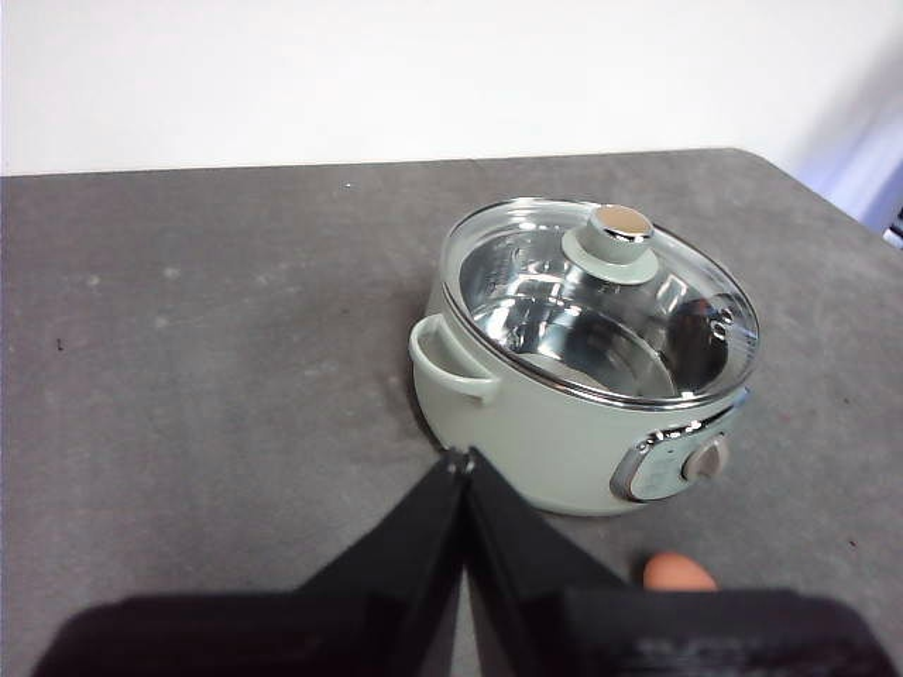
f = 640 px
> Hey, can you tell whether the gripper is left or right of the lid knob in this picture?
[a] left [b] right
[a]
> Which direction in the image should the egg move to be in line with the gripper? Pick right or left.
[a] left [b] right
[a]
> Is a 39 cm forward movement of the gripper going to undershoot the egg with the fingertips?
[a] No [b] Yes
[a]
